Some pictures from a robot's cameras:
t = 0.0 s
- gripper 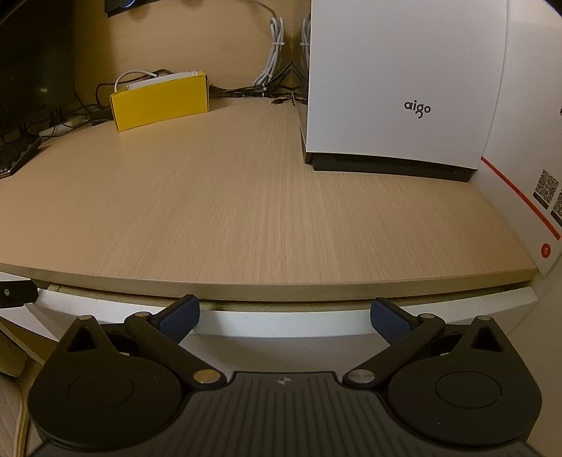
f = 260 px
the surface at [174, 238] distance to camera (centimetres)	15.0
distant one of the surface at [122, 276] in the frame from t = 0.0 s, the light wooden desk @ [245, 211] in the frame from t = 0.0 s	light wooden desk @ [245, 211] in the frame from t = 0.0 s
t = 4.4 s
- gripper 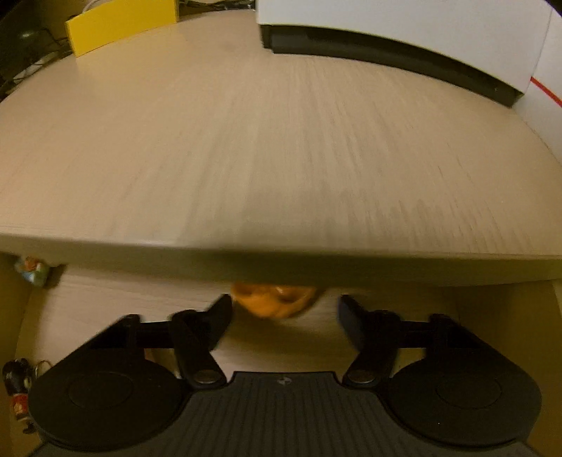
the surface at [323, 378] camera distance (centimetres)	5.8
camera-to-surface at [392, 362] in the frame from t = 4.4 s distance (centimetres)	6.3
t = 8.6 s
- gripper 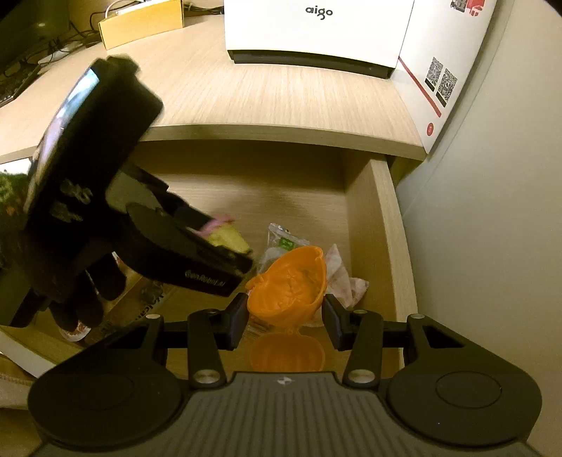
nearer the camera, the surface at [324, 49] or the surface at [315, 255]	surface at [315, 255]
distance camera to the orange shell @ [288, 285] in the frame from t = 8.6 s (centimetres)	12.3
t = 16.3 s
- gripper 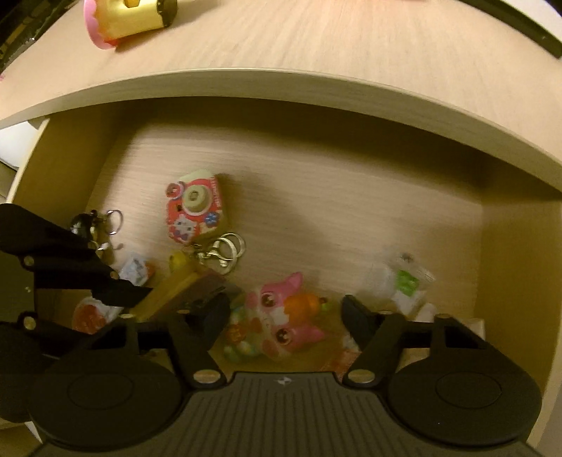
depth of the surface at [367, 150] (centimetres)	19.1
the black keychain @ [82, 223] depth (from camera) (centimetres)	19.3
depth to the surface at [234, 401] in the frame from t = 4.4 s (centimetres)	5.0
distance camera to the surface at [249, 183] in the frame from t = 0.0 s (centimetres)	21.9
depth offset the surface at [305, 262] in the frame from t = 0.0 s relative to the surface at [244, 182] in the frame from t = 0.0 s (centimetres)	-7.0
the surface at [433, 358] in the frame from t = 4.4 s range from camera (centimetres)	6.0
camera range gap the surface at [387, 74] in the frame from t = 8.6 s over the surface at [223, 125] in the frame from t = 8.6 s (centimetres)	5.0
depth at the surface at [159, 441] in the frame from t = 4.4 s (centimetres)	3.5
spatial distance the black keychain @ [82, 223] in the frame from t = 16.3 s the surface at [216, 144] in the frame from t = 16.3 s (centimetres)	15.1
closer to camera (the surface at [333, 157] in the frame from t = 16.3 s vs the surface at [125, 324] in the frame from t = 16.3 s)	surface at [125, 324] in the frame from t = 16.3 s
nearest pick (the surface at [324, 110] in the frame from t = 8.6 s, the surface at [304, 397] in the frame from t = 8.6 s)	surface at [304, 397] in the frame from t = 8.6 s
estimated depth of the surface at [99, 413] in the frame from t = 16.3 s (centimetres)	3.7
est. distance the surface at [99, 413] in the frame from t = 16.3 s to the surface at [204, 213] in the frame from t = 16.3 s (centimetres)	15.4
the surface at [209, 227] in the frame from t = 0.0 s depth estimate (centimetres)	17.0
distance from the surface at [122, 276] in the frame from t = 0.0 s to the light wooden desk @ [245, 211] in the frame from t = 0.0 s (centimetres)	9.8
